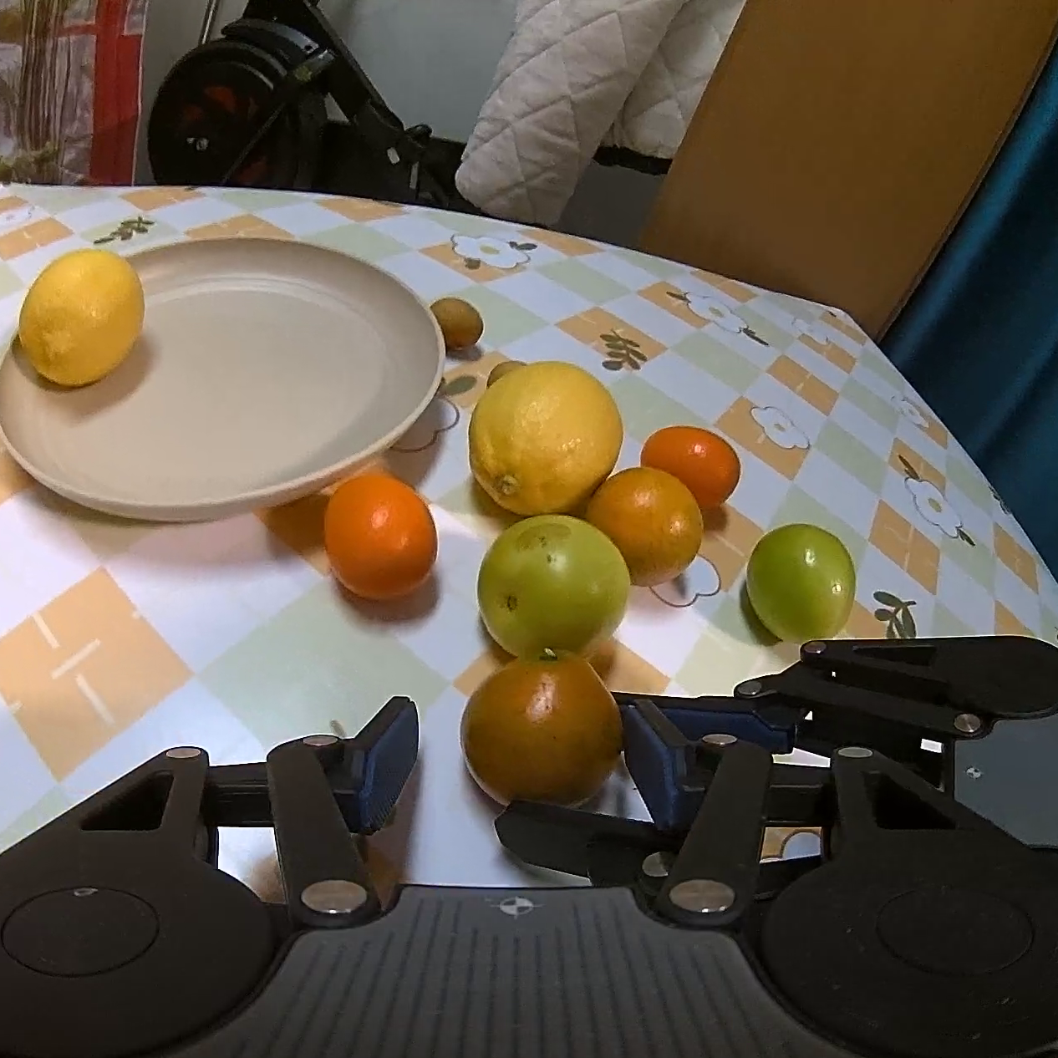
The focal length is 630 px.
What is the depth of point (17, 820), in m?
0.120
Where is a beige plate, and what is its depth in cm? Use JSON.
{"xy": [279, 363], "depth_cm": 25.1}
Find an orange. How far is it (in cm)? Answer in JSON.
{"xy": [381, 545], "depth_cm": 18.3}
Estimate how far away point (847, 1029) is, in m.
0.036
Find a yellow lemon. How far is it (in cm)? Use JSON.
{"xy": [79, 322], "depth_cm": 18.3}
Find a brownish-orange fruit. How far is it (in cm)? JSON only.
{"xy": [543, 722], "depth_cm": 14.6}
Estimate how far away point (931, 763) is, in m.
0.121
